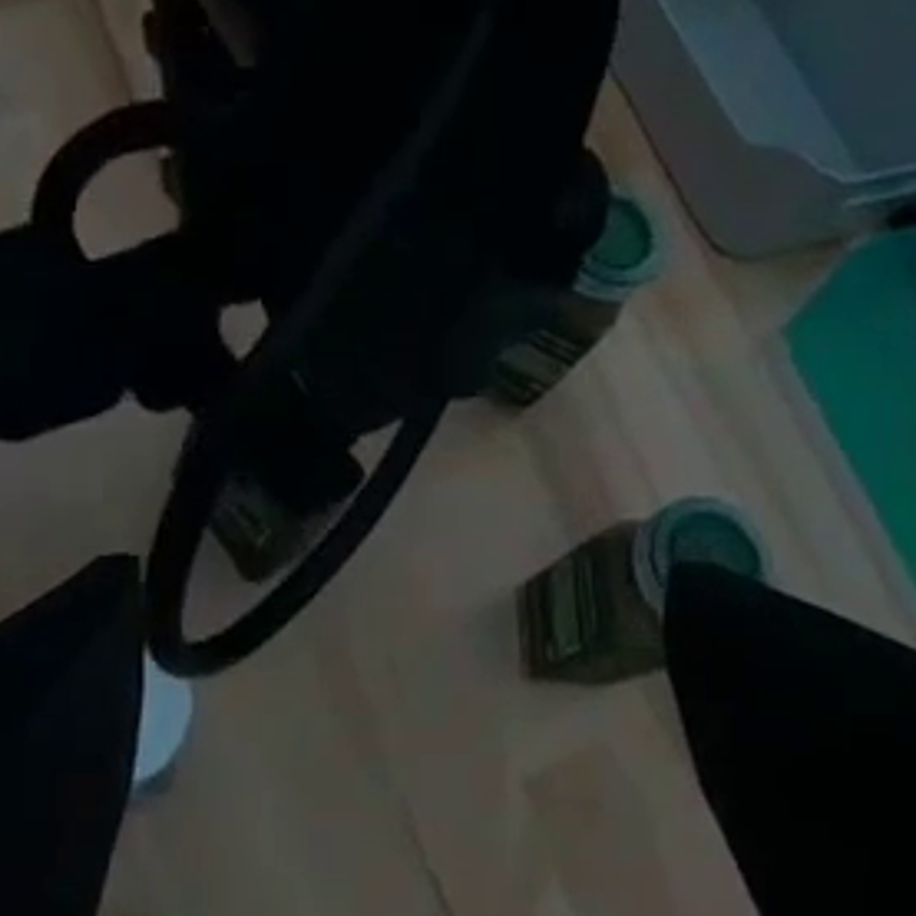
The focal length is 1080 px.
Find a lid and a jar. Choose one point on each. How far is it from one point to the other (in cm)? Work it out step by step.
Lid: at (699, 530), depth ≈ 35.3 cm
Jar: at (596, 596), depth ≈ 37.8 cm
Offset in the image plane ≈ 3.8 cm
Depth offset = 37.8 - 35.3 = 2.5 cm
Straight-line distance = √(offset in the image plane² + depth offset²) = √(3.8² + 2.5²) = 4.5 cm
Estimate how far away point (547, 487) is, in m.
0.469
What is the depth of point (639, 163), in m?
0.562
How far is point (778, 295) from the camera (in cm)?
55.1
